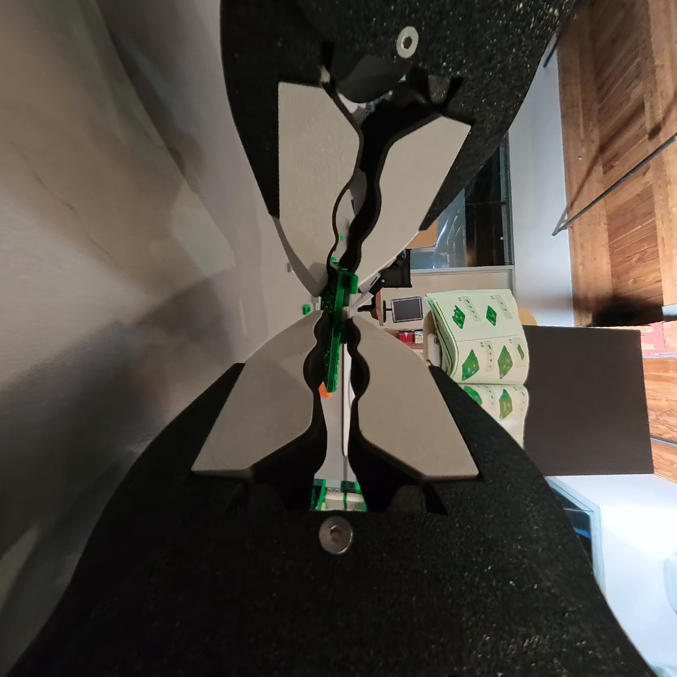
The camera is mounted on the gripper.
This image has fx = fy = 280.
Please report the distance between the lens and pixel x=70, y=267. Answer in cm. 8 centimetres.
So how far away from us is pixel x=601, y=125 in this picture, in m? 3.52 metres.
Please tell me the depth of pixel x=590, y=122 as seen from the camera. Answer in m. 3.60 metres.
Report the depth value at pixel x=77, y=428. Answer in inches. 3 inches.
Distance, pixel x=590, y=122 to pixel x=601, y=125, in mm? 142 millimetres.
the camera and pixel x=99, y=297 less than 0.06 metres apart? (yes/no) No.
